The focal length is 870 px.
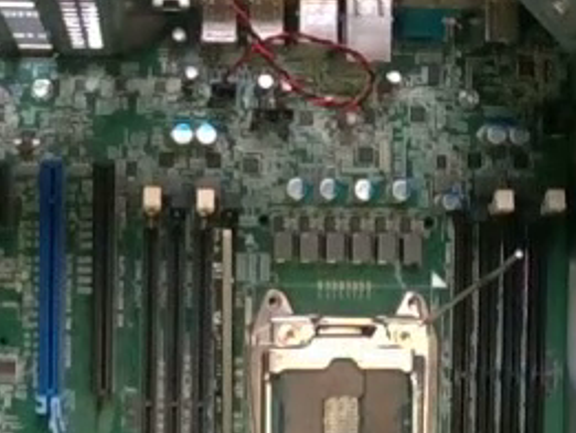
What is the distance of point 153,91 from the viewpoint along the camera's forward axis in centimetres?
34.6

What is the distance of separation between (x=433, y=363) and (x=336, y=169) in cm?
8.7

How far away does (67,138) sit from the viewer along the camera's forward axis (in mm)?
339

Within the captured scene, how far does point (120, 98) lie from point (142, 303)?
0.082 meters

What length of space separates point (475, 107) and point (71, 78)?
16.3 cm

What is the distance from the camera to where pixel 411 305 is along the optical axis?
359 mm

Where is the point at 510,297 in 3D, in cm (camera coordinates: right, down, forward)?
(8.8, 3.3, 36.4)

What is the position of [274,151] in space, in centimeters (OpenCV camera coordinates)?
(-0.6, -2.6, 35.3)

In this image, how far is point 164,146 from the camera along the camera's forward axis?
0.346 meters

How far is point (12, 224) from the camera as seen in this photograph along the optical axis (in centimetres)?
33.1

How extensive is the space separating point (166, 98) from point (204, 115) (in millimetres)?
17

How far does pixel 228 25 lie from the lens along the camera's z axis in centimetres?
33.5

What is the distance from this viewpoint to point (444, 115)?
36.5cm

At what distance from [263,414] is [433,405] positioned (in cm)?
6.9

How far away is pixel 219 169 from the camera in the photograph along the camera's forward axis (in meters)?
0.349

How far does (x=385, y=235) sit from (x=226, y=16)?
10.5cm

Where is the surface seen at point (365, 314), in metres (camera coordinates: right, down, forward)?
(0.030, 0.040, 0.356)

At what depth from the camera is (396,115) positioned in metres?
0.362
